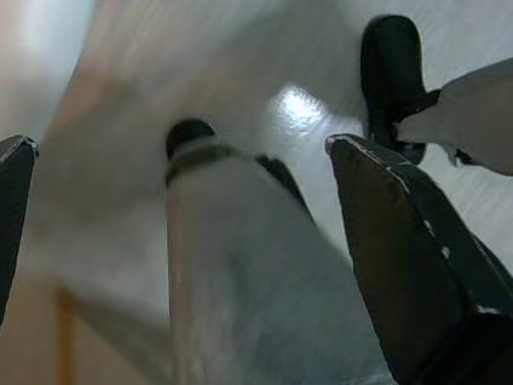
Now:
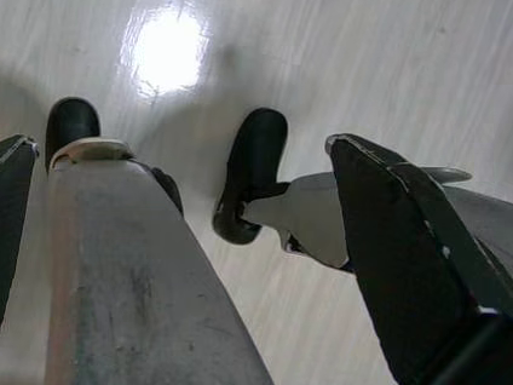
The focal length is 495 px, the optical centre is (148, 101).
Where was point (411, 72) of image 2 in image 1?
out of view
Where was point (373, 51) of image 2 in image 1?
out of view
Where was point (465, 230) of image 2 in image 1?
on the gripper
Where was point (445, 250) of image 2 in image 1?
on the gripper
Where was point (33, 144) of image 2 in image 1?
on the gripper
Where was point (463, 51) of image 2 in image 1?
out of view
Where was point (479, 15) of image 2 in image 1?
out of view
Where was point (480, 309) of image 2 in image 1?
on the gripper
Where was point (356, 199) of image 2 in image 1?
on the gripper
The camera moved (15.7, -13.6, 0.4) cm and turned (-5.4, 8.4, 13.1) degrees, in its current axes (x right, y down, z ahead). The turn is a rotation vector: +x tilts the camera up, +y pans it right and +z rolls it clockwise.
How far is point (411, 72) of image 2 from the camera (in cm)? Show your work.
Same point in image 1: out of view, so can't triangulate
Depth ≈ 66.9 cm
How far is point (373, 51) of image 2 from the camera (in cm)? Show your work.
Same point in image 1: out of view, so can't triangulate
Depth ≈ 65.6 cm
